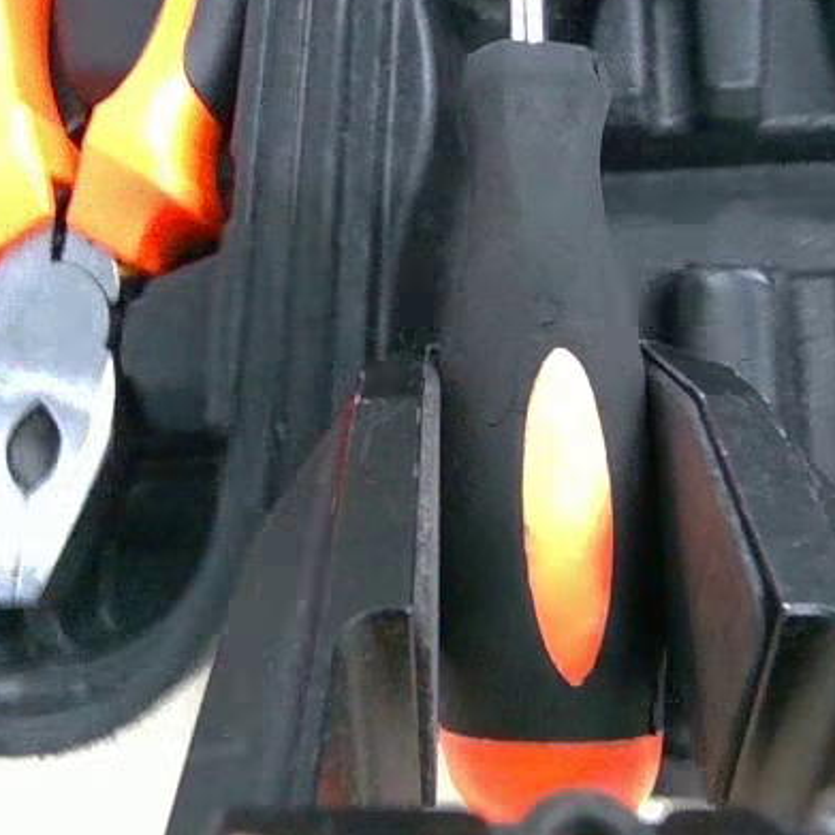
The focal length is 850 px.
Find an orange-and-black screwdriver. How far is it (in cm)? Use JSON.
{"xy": [541, 453], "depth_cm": 7.7}
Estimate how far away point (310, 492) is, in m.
0.068
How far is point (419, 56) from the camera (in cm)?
11.2
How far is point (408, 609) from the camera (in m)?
0.057
